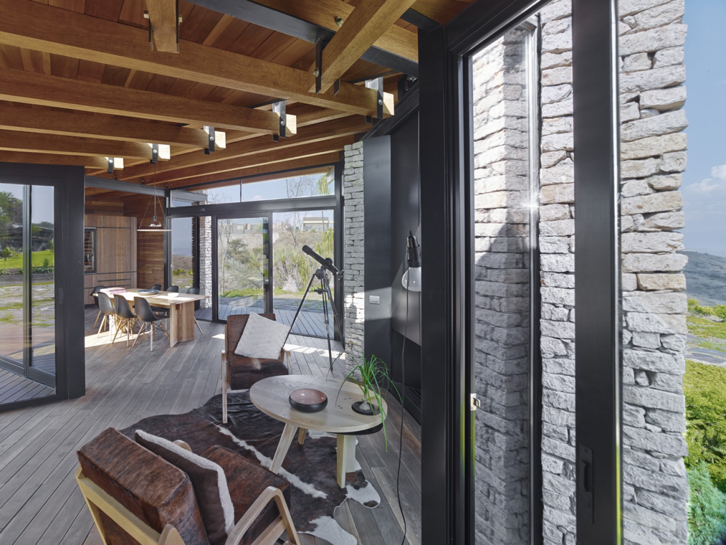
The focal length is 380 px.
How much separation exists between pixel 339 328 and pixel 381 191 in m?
1.84

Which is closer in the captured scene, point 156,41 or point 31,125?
point 156,41

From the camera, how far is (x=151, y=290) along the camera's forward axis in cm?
787

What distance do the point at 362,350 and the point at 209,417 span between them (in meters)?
1.94

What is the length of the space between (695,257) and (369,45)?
141 cm

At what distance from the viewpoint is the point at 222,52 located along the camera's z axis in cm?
232

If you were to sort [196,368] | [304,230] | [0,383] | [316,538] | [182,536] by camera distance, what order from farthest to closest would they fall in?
1. [304,230]
2. [196,368]
3. [0,383]
4. [316,538]
5. [182,536]

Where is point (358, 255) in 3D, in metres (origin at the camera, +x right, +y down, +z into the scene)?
(-0.06, -0.22, 5.00)

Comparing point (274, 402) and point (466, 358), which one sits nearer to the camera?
point (466, 358)

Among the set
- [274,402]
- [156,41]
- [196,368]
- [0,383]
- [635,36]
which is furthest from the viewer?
[196,368]

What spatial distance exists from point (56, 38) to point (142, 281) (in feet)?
32.1

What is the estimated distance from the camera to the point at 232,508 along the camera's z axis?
1.55 metres

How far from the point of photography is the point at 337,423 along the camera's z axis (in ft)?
8.00

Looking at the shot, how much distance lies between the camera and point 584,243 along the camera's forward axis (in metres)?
1.03

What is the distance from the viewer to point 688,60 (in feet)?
2.89

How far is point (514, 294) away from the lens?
1626 millimetres

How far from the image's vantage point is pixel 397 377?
4.33 meters

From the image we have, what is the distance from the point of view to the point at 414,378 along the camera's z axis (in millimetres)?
4016

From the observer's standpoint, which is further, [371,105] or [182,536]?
[371,105]

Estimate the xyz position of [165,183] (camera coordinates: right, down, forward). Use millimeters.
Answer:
(-4377, -1969, 8484)

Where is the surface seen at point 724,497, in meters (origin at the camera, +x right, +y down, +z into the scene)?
(0.73, 0.45, 0.77)

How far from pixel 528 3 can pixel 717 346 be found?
1.04 meters

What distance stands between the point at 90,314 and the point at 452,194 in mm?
10743
